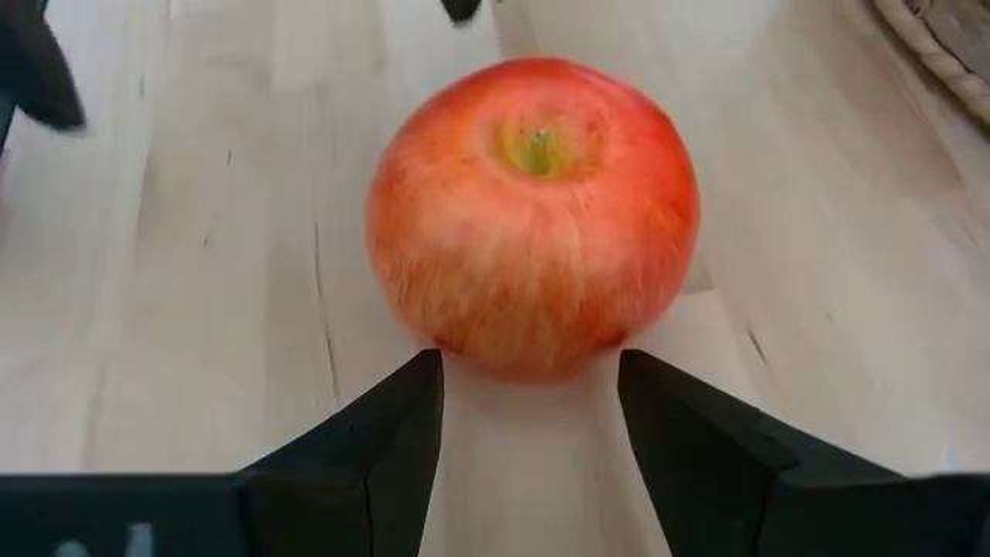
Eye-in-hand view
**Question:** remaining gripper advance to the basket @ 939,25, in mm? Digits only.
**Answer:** 105

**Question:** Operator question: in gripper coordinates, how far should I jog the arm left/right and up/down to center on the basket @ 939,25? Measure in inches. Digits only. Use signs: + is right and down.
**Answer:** [5.9, -3.1]

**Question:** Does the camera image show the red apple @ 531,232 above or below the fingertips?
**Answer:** above

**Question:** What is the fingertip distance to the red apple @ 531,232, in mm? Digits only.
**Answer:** 33

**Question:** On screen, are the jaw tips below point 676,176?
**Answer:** yes

